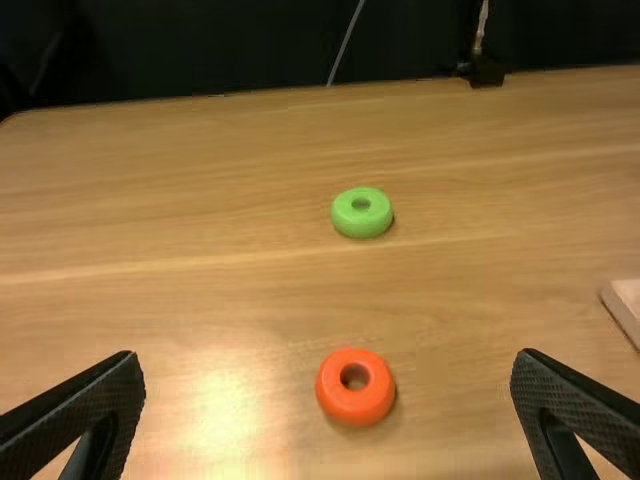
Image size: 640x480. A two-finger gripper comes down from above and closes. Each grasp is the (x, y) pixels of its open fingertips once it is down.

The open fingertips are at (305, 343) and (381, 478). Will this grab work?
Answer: Yes

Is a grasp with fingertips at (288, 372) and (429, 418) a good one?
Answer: Yes

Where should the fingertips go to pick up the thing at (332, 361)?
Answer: [[296, 391], [412, 397]]

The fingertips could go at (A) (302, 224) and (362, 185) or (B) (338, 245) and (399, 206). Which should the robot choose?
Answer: B

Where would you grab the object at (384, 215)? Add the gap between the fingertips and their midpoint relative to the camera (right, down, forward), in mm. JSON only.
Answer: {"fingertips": [[319, 218], [404, 220]], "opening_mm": 72, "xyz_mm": [32, -16, 335]}

